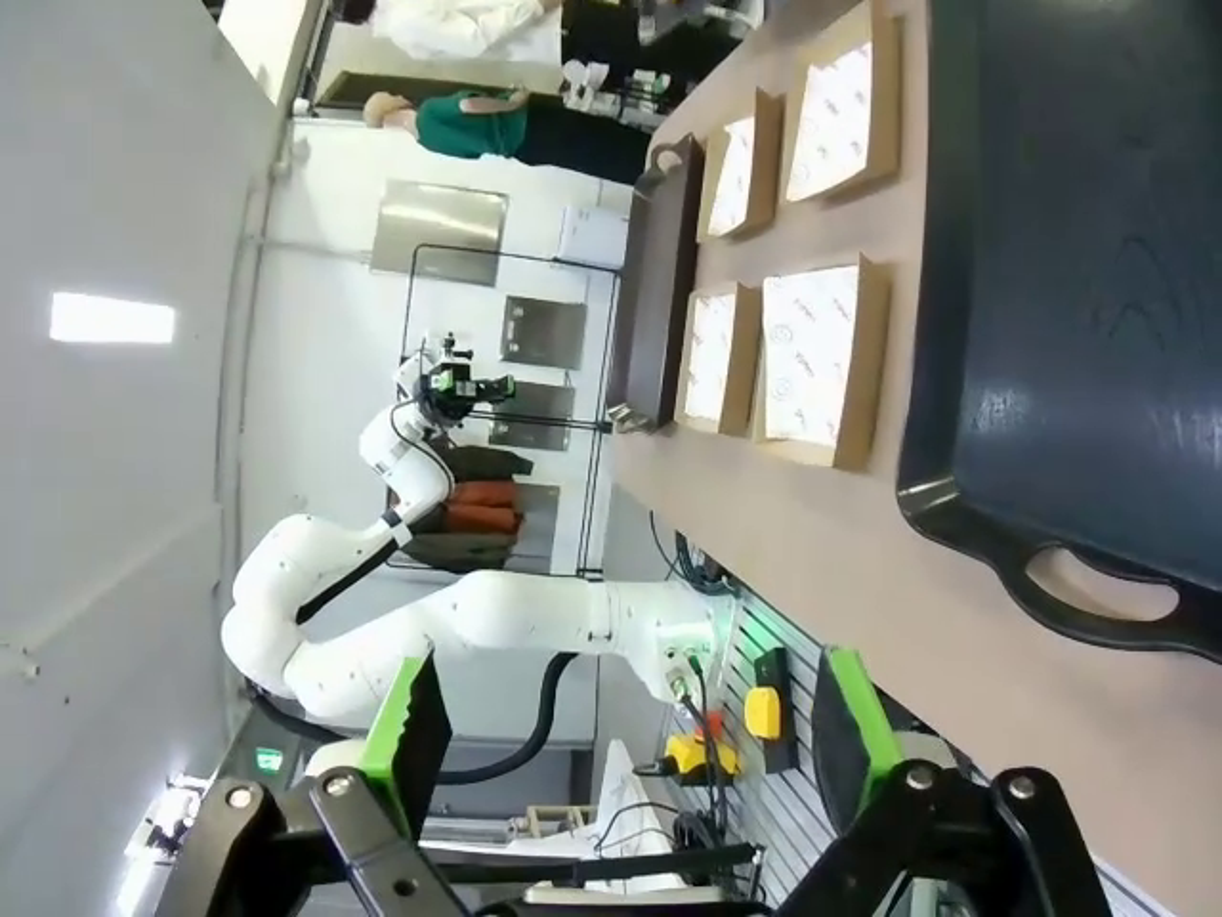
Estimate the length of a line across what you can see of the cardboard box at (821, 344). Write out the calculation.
True size: about 14.3 cm
Edge pixels: (812, 462), (828, 268)
Apparent size = sqrt((828 - 812)^2 + (462 - 268)^2) = 195 px
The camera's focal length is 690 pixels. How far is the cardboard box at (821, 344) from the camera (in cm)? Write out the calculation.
Distance = focal length * true size / apparent size = 690 * 14.3 / 195 = 50.6 cm
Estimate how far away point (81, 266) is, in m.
1.911
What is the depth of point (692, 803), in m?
0.944
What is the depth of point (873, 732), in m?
0.105
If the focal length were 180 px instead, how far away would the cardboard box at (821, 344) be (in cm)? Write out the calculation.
Distance = focal length * true size / apparent size = 180 * 14.3 / 195 = 13.2 cm
